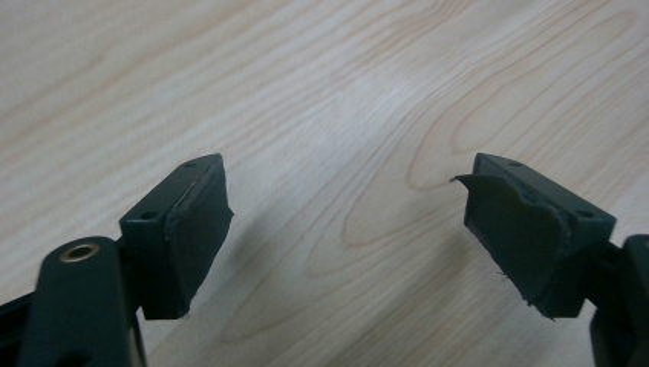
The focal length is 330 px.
the spot at pixel x=548, y=271 depth:
0.07 meters
the spot at pixel x=302, y=141 depth:
0.12 meters
the spot at pixel x=199, y=121 depth:
0.13 meters
